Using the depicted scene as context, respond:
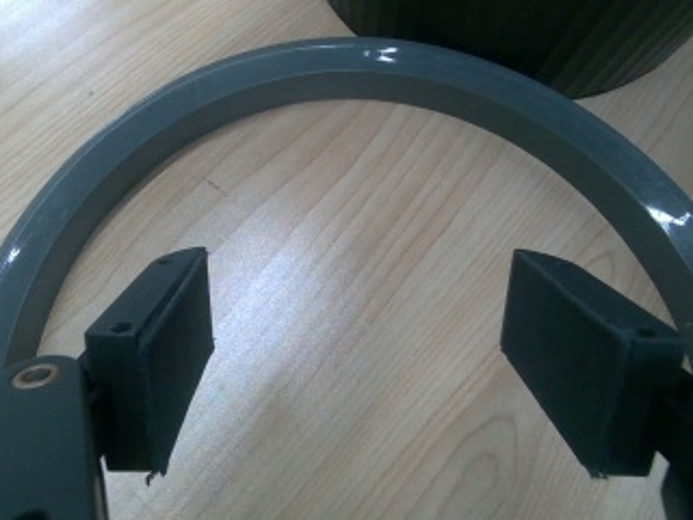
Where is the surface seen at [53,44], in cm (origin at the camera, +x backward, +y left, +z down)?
(-20.3, 13.3, -9.8)

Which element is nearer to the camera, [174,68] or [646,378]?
[646,378]

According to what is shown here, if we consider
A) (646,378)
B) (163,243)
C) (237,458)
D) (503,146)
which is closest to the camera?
(646,378)

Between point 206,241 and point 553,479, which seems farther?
point 206,241

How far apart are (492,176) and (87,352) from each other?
0.546 feet

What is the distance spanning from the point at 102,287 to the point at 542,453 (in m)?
0.161

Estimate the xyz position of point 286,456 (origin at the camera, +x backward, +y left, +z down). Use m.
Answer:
(-0.150, 0.019, 0.063)

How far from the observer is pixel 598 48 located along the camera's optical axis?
183 mm

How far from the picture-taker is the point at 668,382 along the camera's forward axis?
0.071 meters

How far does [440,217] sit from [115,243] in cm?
12.5

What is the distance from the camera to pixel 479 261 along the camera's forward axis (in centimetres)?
18.1

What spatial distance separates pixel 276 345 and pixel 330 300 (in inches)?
0.99

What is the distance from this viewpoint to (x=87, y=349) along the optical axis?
6.9 cm

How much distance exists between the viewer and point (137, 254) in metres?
0.171

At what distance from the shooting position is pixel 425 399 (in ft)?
0.526

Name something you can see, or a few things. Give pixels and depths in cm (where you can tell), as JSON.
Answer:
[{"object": "ribbed bin wall", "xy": [527, 33], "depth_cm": 17.7}, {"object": "ring", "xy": [345, 83]}]

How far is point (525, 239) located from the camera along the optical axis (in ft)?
0.608

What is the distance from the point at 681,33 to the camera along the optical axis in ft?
0.637
